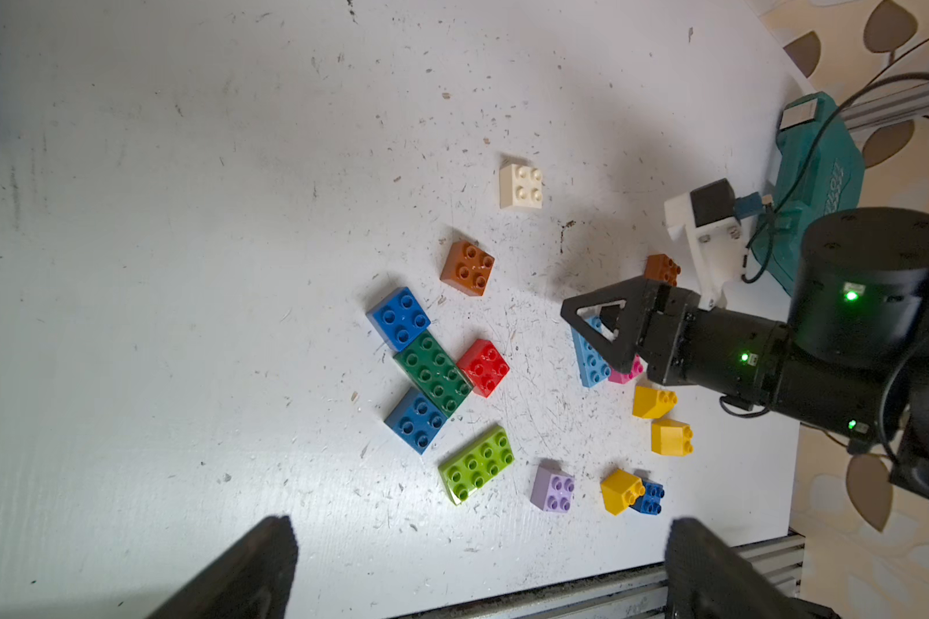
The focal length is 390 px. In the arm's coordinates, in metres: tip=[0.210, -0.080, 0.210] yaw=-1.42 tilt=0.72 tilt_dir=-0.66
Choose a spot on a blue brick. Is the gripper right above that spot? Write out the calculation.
Blue brick: pixel (400, 317)
Where the gripper would land: (324, 400)
Gap right in the image: about 0.045 m
Gap up in the image: about 0.053 m
Image right, in the arm's axes = (cos(yaw), sin(yaw)) = (cos(-1.42), sin(-1.42)) = (0.150, -0.989)
Image up, in the arm's axes = (-sin(yaw), cos(yaw)) = (0.989, 0.150)
Move = gap right * image right + gap up * image up = 0.045 * (0.150, -0.989) + 0.053 * (0.989, 0.150) = (0.059, -0.037) m
Target = tip + move = (0.210, -0.080) + (0.059, -0.037) = (0.269, -0.117) m
Distance to move = sqrt(0.059^2 + (-0.037)^2) = 0.070 m
Lined up (within 0.02 m)? 0.070 >= 0.02, so no
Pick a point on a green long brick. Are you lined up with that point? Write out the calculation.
Green long brick: pixel (427, 364)
Where the gripper would land: (324, 400)
Gap right in the image: about 0.070 m
Gap up in the image: about 0.020 m
Image right, in the arm's axes = (cos(yaw), sin(yaw)) = (cos(-1.42), sin(-1.42)) = (0.150, -0.989)
Image up, in the arm's axes = (-sin(yaw), cos(yaw)) = (0.989, 0.150)
Move = gap right * image right + gap up * image up = 0.070 * (0.150, -0.989) + 0.020 * (0.989, 0.150) = (0.030, -0.066) m
Target = tip + move = (0.210, -0.080) + (0.030, -0.066) = (0.240, -0.146) m
Distance to move = sqrt(0.030^2 + (-0.066)^2) = 0.072 m
Lined up (within 0.02 m)? 0.072 >= 0.02, so no
